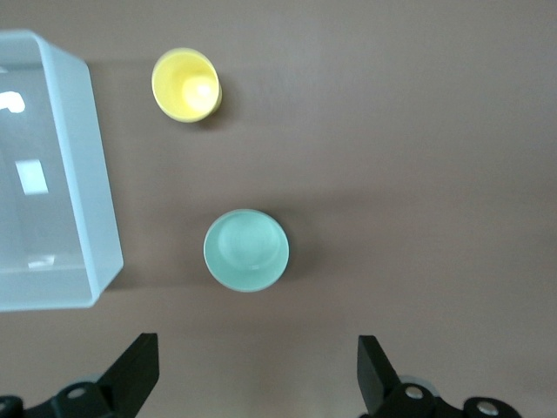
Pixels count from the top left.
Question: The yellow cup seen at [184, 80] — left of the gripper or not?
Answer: Yes

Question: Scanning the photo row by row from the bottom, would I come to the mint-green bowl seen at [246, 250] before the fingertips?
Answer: No

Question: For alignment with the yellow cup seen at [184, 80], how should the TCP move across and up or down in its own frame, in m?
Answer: 0.120 meters left, then 0.214 meters up

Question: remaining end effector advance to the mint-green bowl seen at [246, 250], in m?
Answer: 0.360 meters

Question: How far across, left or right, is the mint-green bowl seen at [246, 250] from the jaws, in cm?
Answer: 4.4 centimeters left

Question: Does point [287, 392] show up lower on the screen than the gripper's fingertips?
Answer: Yes

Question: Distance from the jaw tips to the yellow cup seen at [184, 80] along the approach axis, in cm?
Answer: 30.8 centimeters

